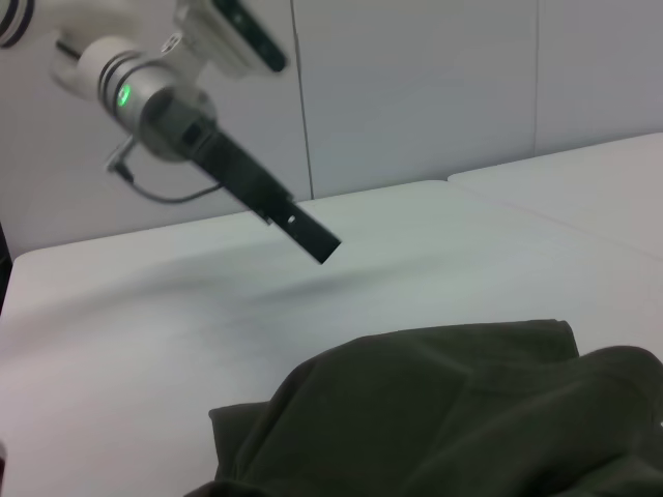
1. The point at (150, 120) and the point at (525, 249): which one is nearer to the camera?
The point at (150, 120)
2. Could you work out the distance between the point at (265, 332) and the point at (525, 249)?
About 30.2 centimetres
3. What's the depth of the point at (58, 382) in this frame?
About 49.1 centimetres
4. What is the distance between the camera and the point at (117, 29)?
About 55.5 centimetres
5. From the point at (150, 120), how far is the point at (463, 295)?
About 31.0 centimetres
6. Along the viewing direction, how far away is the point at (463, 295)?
About 57.4 centimetres
